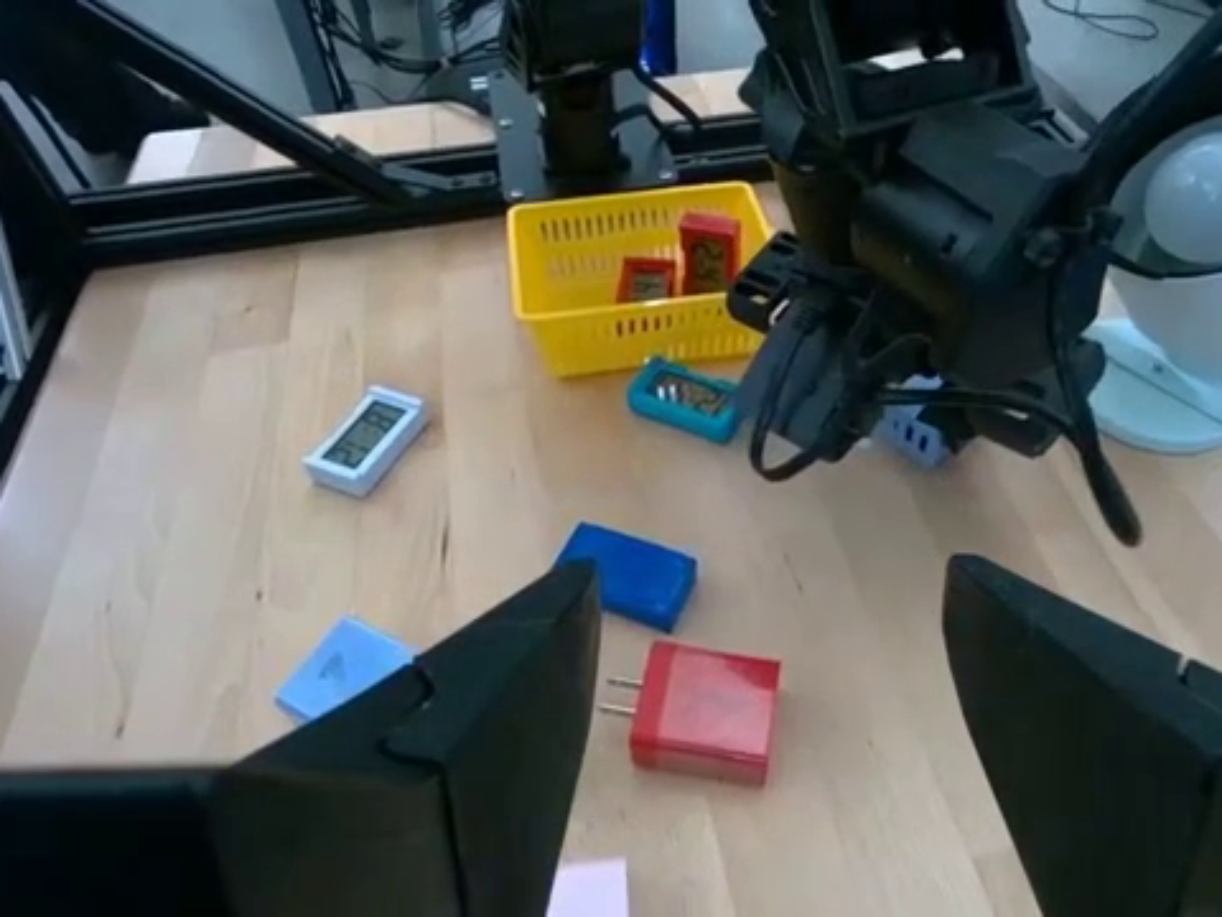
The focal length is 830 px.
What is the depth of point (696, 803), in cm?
32.9
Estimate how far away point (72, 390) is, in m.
0.48
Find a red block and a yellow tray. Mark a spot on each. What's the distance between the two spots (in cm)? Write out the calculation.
Red block: at (703, 711), depth ≈ 32.7 cm
Yellow tray: at (574, 238), depth ≈ 52.8 cm
Gap in the image plane ≈ 25.4 cm
Depth gap = 52.8 - 32.7 = 20.1 cm
Distance = √(gap in the image plane² + depth gap²) = √(25.4² + 20.1²) = 32.4 cm
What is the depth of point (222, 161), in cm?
63.8
